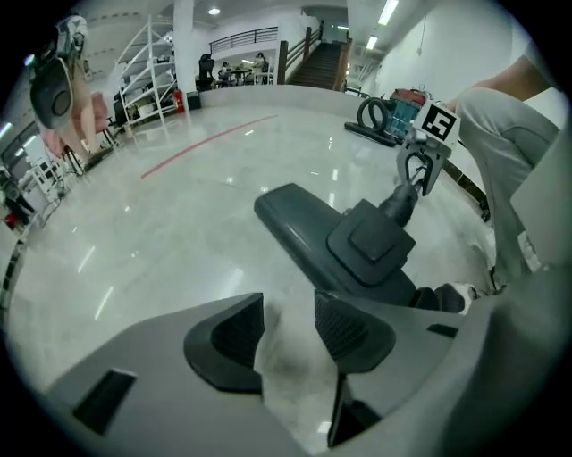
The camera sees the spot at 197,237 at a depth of 15 cm.
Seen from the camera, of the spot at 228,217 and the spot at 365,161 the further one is the spot at 365,161.
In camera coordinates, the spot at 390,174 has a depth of 33 cm.
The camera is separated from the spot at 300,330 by 10 cm.
